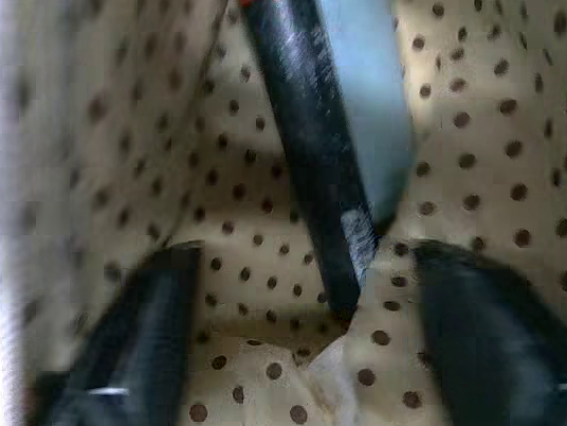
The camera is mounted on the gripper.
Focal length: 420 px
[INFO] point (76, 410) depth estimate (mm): 60
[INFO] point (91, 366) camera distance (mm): 61
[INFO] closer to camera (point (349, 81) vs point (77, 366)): point (77, 366)
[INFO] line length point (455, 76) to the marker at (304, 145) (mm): 51
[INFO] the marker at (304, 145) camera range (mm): 109
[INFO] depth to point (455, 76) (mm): 122
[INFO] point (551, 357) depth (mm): 62
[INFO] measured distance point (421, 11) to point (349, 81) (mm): 35
